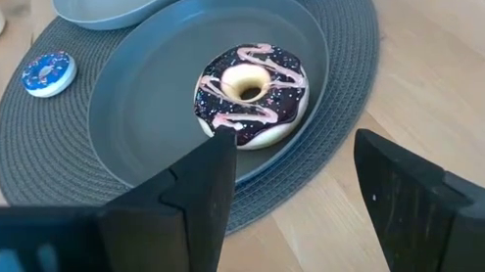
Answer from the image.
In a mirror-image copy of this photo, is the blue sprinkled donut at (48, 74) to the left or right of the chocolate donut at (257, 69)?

right

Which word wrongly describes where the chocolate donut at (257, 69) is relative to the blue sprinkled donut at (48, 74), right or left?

left

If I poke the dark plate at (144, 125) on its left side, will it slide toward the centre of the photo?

yes

